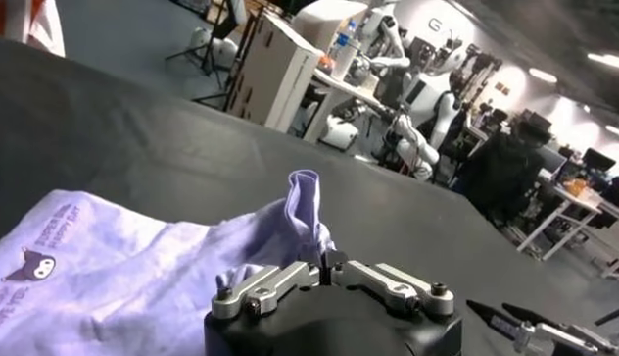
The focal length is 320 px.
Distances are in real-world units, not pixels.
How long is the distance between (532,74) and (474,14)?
151.6 cm

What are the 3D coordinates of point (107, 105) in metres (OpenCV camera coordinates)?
(-0.278, -0.099, 0.439)

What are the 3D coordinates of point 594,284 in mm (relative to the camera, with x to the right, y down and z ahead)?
(3158, 1183, 3543)

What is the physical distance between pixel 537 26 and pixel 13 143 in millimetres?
7100

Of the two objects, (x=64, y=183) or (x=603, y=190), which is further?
(x=603, y=190)

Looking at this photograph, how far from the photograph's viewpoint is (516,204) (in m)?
2.818

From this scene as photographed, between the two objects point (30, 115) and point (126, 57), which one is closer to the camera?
point (30, 115)

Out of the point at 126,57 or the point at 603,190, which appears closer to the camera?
the point at 126,57

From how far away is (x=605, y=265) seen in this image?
169.11 inches

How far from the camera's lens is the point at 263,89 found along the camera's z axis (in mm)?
1505

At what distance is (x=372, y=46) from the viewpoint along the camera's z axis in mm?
3005

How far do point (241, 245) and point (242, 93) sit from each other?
1648 mm

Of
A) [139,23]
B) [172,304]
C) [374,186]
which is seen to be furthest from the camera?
[139,23]

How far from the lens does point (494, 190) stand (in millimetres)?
2780

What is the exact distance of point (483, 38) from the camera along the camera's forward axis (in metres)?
5.959

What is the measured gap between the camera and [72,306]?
21.3 cm

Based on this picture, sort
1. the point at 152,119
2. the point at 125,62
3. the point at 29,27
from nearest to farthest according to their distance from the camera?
the point at 152,119 < the point at 29,27 < the point at 125,62

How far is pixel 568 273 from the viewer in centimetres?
343.6

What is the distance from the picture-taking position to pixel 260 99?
4.991ft

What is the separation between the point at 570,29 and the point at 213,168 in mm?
6871

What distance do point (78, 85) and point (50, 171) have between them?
0.652 feet

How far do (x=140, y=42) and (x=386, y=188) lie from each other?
3298 millimetres

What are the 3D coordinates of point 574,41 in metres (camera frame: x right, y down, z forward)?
(4.294, -2.201, 5.192)
